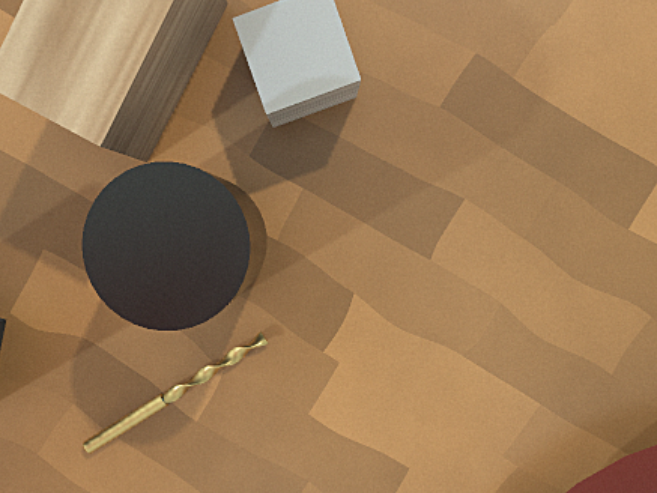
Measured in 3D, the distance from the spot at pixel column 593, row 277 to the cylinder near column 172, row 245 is 12.4 cm.
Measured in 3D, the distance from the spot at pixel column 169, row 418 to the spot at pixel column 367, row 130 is 10.5 cm.
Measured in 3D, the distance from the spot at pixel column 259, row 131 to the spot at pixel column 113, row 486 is 11.6 cm.
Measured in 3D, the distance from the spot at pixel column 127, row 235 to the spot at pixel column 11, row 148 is 7.3 cm.
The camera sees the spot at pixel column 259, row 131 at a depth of 21.0 cm.
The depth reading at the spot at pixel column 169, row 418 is 21.3 cm.
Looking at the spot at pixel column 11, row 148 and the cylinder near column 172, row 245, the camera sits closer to the cylinder near column 172, row 245.
